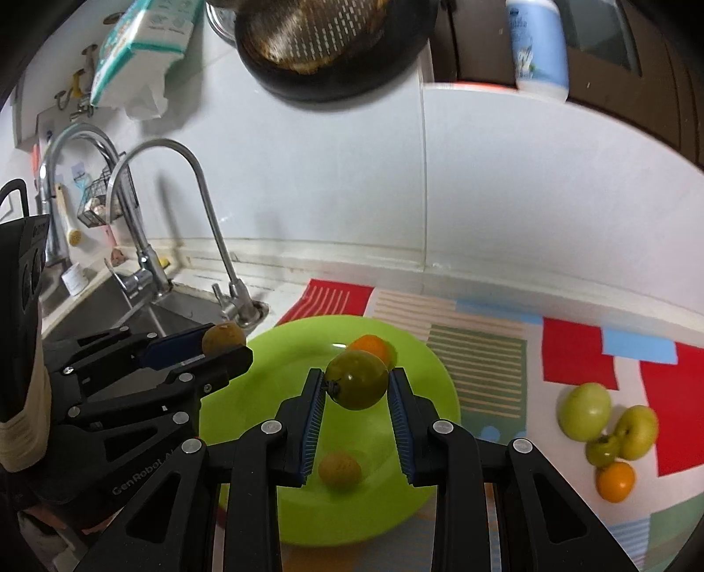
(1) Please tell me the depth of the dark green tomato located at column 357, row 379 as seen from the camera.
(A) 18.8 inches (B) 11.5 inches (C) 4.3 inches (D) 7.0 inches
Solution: C
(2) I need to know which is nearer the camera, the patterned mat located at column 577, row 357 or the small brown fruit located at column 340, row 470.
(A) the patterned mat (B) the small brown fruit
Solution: B
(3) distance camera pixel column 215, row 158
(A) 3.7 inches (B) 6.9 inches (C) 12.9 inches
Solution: C
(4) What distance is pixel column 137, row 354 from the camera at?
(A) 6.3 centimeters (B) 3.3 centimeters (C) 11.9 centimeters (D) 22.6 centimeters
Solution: C
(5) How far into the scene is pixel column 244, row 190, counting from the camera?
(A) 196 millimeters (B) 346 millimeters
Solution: B
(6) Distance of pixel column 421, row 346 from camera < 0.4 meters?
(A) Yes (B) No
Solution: A
